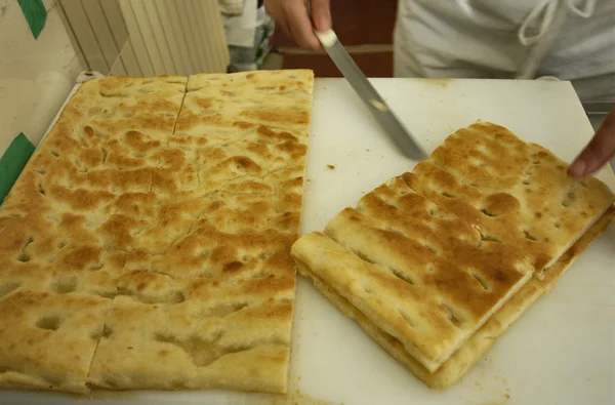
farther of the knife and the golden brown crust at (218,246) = knife
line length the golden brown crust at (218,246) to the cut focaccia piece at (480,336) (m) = 0.35
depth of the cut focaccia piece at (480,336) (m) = 0.87
